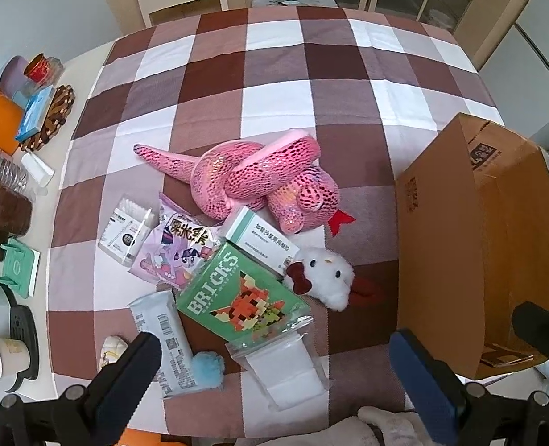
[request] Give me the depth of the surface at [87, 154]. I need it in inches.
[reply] 14.9 inches.
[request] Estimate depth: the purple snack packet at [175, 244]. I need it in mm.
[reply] 293 millimeters.
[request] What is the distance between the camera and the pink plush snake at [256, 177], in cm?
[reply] 26.0 centimeters.
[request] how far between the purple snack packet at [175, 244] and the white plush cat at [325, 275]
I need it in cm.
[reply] 16.7 centimeters.
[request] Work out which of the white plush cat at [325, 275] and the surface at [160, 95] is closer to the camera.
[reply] The white plush cat at [325, 275].
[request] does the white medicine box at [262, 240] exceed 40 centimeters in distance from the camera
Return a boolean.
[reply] False
